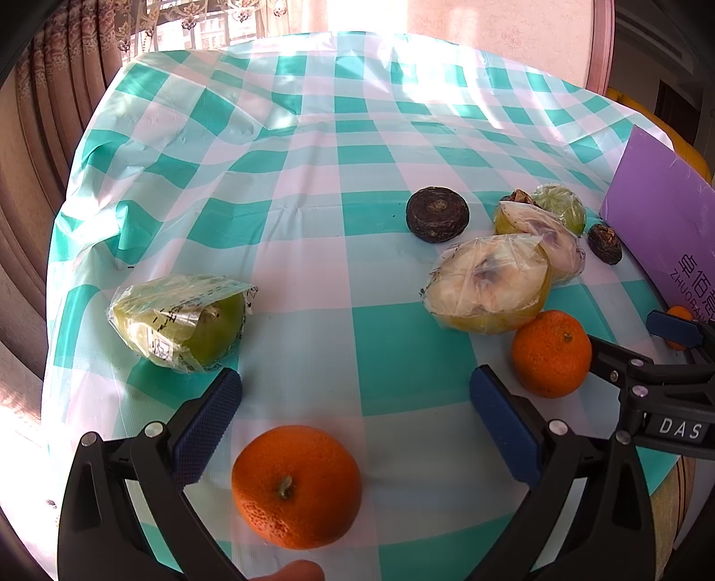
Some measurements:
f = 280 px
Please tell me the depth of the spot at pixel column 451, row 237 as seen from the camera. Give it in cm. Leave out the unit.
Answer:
16.1
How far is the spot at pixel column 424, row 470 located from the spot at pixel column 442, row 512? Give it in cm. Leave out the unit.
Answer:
2.0
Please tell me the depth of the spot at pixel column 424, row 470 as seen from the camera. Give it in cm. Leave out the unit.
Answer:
8.8
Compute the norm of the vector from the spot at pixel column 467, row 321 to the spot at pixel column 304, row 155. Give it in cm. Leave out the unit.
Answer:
24.6
